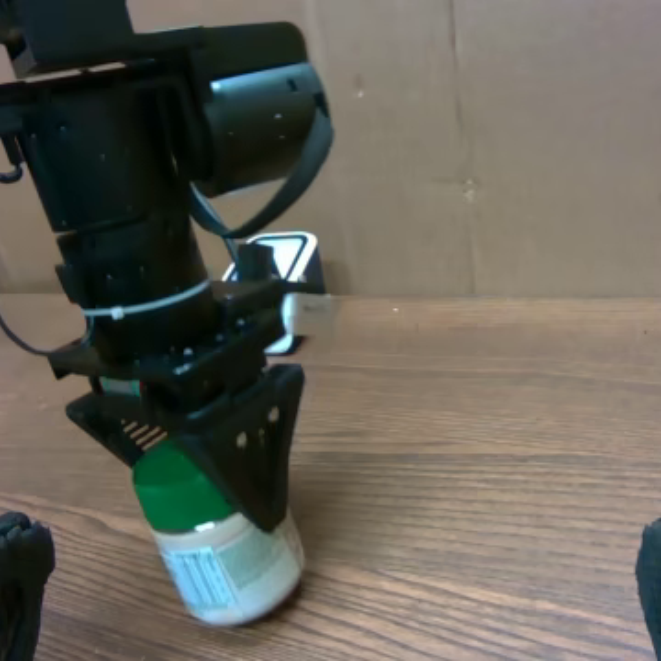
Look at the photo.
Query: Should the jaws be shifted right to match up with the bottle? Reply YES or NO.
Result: NO
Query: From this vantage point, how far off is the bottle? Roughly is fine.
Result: ~277mm
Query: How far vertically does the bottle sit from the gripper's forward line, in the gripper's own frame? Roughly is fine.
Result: Down: 143mm
